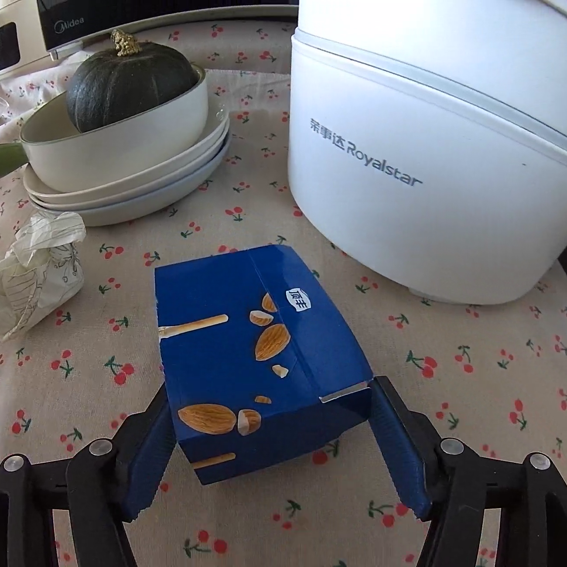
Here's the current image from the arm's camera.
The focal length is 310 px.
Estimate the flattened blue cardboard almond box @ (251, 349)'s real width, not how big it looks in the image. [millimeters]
64
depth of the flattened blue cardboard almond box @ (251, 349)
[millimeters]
99
